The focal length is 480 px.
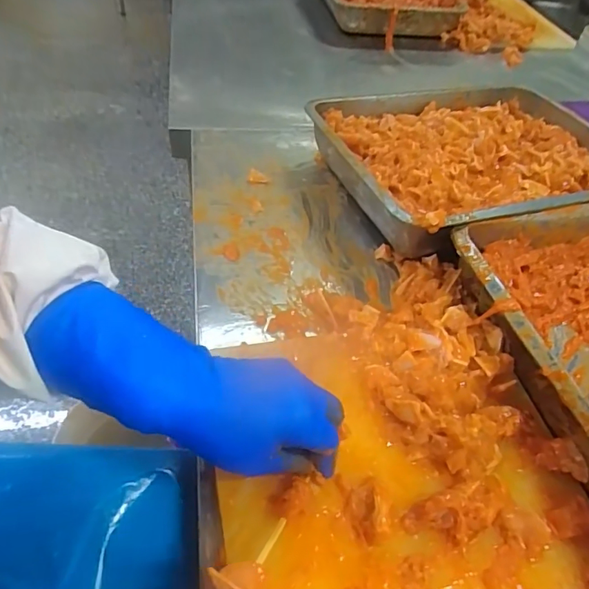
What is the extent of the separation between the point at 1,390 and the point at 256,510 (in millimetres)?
184

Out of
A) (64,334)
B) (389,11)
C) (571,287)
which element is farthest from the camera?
(389,11)

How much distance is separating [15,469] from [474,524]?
358 mm

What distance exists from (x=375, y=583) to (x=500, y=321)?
256 millimetres

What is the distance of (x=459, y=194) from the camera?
0.560m

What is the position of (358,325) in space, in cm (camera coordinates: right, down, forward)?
(6.2, 3.0, 45.2)

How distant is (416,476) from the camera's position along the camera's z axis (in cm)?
35.7

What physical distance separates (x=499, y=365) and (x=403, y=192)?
24.7 centimetres

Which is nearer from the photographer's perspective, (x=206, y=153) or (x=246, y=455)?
(x=246, y=455)

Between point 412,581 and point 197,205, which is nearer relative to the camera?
point 412,581

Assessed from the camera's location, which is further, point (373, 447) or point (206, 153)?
point (206, 153)

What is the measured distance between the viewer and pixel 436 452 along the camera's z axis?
0.362 meters

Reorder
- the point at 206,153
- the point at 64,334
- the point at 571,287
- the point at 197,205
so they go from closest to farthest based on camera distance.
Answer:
1. the point at 64,334
2. the point at 571,287
3. the point at 197,205
4. the point at 206,153

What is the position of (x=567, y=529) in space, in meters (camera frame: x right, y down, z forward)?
(0.199, 0.171, 0.325)

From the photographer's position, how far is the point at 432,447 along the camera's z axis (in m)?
0.367

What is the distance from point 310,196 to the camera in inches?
24.05

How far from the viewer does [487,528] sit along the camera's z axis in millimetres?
330

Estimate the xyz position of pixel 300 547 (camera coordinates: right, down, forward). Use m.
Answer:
(0.004, 0.172, 0.314)

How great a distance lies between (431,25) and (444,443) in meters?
0.976

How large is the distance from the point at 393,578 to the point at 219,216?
1.369ft

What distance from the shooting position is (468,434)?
351 mm

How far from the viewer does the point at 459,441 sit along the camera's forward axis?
35.2cm

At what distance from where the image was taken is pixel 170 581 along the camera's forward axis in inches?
13.85
